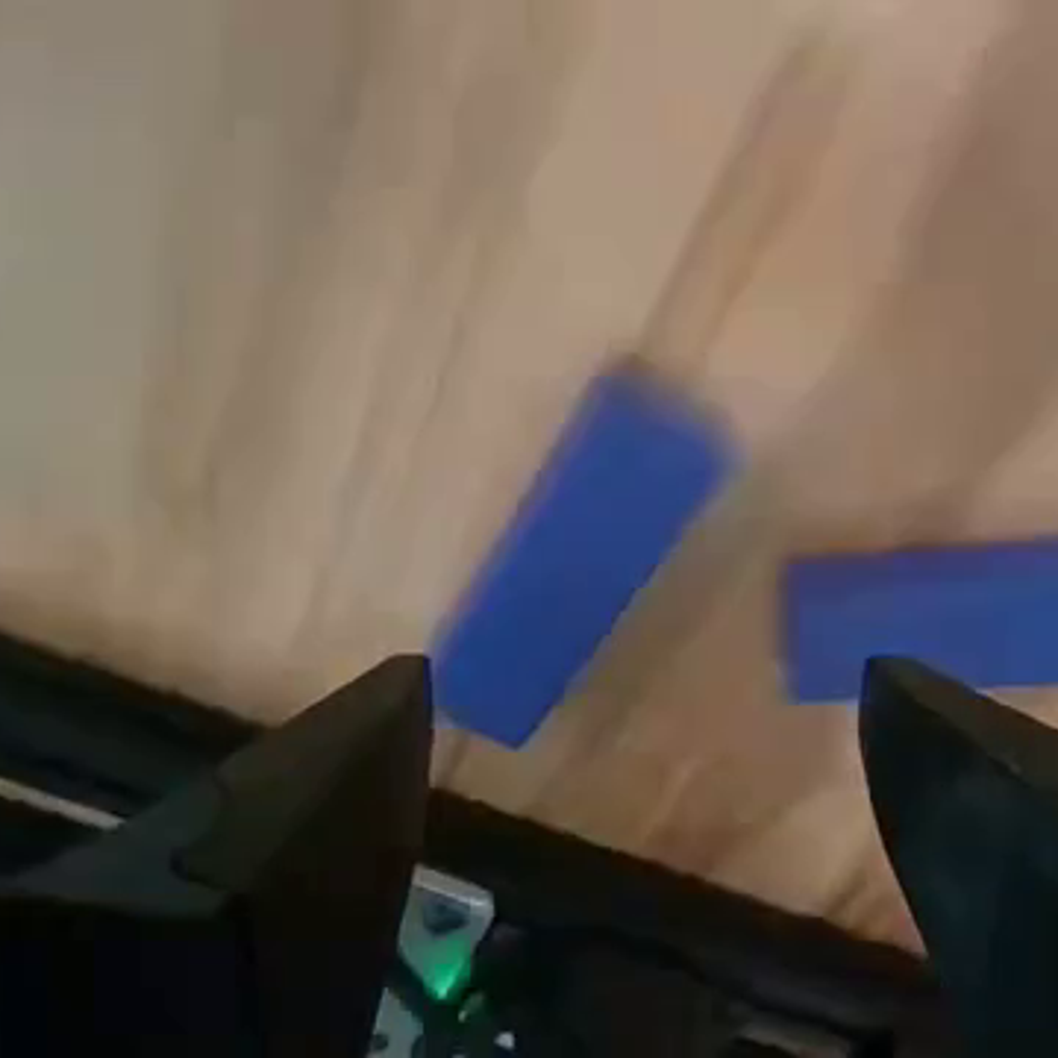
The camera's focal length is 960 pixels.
In reality, the blue block @ (633, 474) is 0.026 m wide.
The distance from the camera to the blue block @ (633, 474) is 0.164 m.
